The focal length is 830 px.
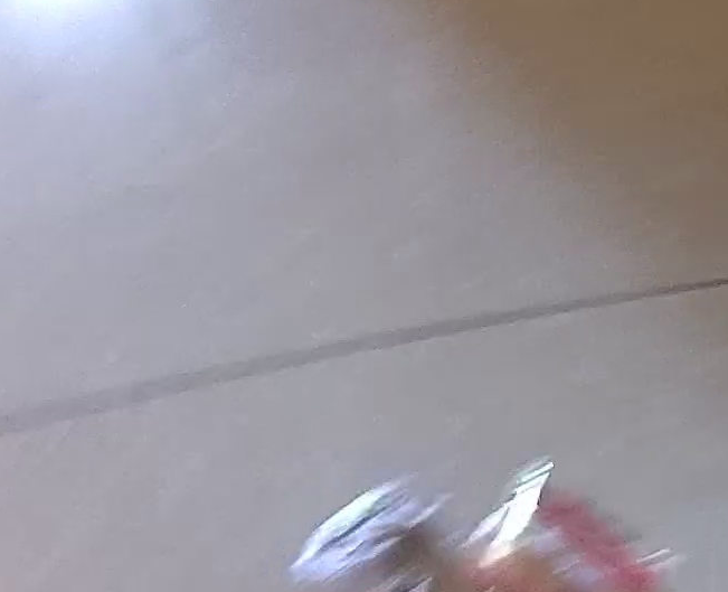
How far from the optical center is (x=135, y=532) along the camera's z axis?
0.407m

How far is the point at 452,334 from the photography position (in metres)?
0.450

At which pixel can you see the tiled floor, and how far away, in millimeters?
(370, 148), 514 millimeters

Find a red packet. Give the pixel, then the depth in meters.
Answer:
[566,584], 0.365 meters

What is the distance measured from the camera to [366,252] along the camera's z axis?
47.7cm

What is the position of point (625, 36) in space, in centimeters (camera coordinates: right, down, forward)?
(18.0, -19.3, 55.7)

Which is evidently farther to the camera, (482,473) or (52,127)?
(52,127)

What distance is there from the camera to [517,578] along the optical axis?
0.369m

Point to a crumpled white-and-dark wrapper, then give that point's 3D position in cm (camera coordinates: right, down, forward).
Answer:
(370, 562), at (0.2, 12.1, 36.7)

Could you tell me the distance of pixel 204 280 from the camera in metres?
0.475

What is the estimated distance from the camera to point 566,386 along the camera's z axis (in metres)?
0.431

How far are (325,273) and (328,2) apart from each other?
232 millimetres

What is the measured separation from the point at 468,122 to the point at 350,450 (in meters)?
0.226

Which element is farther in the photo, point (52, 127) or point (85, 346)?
point (52, 127)

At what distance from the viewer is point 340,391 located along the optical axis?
17.23 inches

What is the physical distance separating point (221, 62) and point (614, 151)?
271 millimetres

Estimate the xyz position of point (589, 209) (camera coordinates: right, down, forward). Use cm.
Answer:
(13.3, -5.4, 48.4)

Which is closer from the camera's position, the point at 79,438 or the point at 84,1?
the point at 79,438

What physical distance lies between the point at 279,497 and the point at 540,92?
0.309 meters

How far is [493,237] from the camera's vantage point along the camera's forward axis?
0.477m
